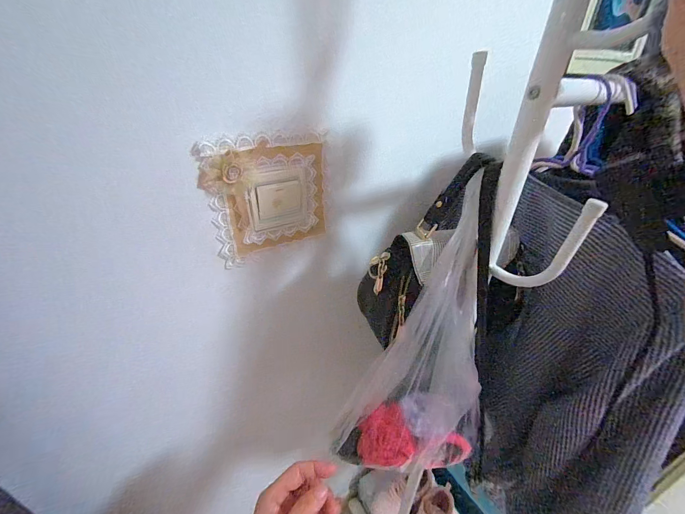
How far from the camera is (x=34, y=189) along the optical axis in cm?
27.9

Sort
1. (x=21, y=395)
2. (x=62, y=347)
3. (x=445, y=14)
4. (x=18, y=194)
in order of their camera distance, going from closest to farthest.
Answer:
(x=18, y=194), (x=21, y=395), (x=62, y=347), (x=445, y=14)

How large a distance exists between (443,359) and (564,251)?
19.1cm

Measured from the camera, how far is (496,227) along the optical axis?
33.9cm

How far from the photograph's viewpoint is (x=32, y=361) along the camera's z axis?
11.46 inches

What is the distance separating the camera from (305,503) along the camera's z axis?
27.6 centimetres

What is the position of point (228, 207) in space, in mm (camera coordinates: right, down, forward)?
(-155, -68, 405)

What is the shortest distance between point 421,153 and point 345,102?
15.2 cm

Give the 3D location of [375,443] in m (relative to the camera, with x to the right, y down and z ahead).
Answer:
(0.046, 0.265, 0.422)

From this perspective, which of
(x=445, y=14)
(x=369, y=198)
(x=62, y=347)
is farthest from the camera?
(x=369, y=198)

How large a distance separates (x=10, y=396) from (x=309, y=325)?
1.707 feet

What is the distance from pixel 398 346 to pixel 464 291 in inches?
4.30

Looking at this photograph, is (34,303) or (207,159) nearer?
(34,303)

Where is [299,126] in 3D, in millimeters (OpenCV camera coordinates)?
(-61, -184, 418)

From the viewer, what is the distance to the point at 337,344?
0.779 meters

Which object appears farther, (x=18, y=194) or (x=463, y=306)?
(x=463, y=306)

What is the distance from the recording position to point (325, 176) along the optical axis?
47.0 centimetres

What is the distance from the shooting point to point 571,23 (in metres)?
0.240

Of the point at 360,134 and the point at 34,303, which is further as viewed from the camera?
the point at 360,134

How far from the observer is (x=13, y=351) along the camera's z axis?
10.37 inches

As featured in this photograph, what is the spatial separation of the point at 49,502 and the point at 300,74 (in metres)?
0.649

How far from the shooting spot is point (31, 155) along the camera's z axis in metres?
0.280

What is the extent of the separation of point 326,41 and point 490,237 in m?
0.324
